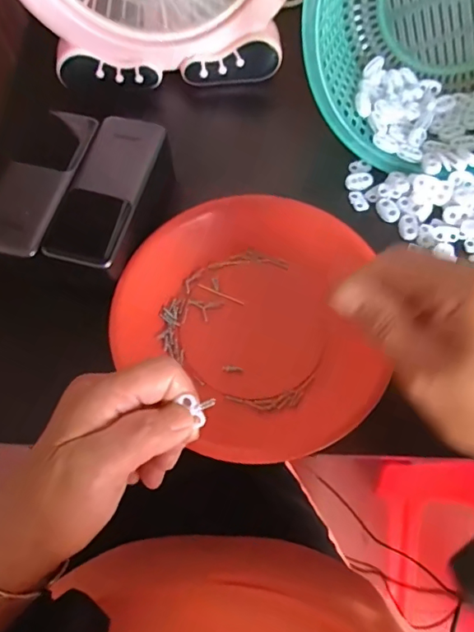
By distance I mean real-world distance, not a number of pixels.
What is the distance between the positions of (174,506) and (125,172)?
31.7 centimetres

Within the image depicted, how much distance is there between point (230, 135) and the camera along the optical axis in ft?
1.87

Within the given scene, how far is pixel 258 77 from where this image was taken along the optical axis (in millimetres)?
457

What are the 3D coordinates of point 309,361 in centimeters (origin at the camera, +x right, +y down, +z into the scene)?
(5.3, 3.3, 36.1)

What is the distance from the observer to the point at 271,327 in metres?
0.37

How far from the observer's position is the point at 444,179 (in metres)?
0.40

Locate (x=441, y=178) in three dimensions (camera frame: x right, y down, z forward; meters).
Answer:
(0.165, -0.111, 0.403)

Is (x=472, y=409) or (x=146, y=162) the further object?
(x=146, y=162)

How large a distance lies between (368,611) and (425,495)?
1.899 feet

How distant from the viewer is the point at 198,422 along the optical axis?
10.00 inches

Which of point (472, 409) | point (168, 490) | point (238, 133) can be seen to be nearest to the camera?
point (472, 409)

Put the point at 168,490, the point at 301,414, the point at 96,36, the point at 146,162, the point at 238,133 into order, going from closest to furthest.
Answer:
the point at 301,414 < the point at 146,162 < the point at 96,36 < the point at 168,490 < the point at 238,133

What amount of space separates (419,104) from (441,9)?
0.07 metres

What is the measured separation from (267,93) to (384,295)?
15.89 inches

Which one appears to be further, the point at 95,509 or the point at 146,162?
the point at 146,162

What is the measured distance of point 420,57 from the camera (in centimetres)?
42.8

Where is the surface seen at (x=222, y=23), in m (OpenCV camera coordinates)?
(-0.012, -0.246, 0.421)

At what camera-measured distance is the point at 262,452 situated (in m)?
0.32

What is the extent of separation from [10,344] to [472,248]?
1.264 ft

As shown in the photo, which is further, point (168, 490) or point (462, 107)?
point (168, 490)

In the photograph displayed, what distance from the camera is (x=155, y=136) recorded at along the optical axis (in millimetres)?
388

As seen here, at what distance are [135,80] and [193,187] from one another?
142 millimetres

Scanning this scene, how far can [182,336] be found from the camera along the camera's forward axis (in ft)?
1.21
